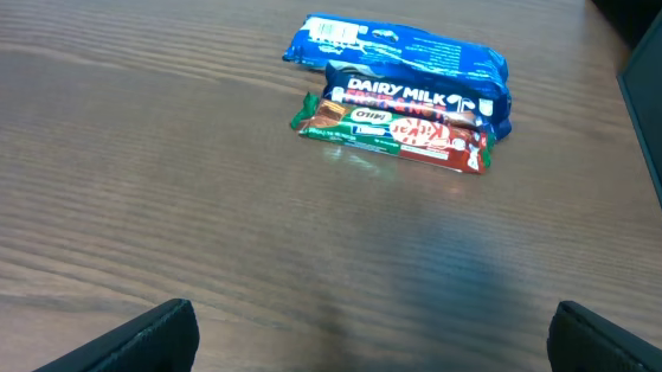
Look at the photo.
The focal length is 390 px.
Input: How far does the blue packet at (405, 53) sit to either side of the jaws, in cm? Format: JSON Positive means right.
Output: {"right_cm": 2.7}
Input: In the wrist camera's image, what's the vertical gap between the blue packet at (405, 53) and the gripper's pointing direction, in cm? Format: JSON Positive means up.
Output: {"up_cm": 3.4}
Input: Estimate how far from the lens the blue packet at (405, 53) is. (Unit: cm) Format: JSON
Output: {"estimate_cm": 29.0}
